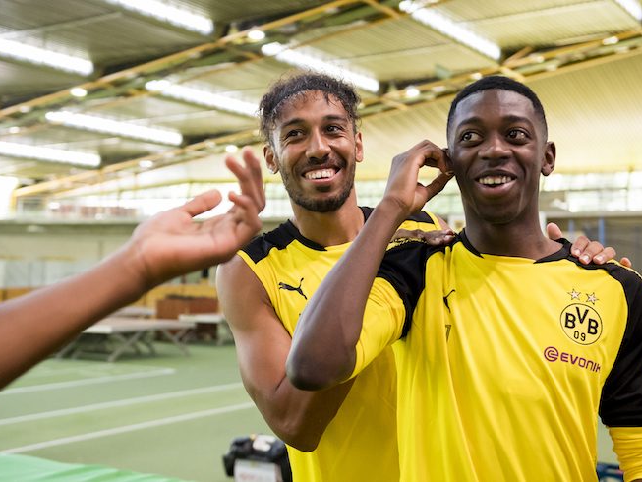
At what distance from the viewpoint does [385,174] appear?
32411 millimetres

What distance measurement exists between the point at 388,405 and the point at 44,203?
32.8 metres

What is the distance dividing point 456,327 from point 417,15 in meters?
18.0

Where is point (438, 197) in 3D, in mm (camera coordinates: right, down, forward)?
(4795, -1779, 30845)

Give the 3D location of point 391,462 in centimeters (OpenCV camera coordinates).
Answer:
(21, 67, 228)

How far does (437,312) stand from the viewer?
1.87m

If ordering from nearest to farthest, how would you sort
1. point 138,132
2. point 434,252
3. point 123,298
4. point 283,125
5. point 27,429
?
point 123,298 → point 434,252 → point 283,125 → point 27,429 → point 138,132

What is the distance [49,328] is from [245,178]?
41cm

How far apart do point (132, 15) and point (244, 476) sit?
545 inches

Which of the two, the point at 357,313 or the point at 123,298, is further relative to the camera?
the point at 357,313

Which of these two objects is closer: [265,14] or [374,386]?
[374,386]

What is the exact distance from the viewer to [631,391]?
1.80 m

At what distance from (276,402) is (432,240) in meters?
0.60

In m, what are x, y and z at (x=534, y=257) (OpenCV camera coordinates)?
(0.54, 0.04, 1.93)

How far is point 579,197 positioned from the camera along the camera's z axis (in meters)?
31.0

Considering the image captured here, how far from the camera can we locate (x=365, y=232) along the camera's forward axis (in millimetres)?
1731

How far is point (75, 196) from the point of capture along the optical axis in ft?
132

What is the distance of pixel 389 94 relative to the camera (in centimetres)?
2601

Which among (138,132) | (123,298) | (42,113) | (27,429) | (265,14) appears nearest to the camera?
(123,298)

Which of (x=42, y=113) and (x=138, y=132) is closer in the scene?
(x=42, y=113)

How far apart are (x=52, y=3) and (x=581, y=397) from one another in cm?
1723

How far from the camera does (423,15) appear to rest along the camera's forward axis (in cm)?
1892

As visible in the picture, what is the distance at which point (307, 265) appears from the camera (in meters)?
2.45
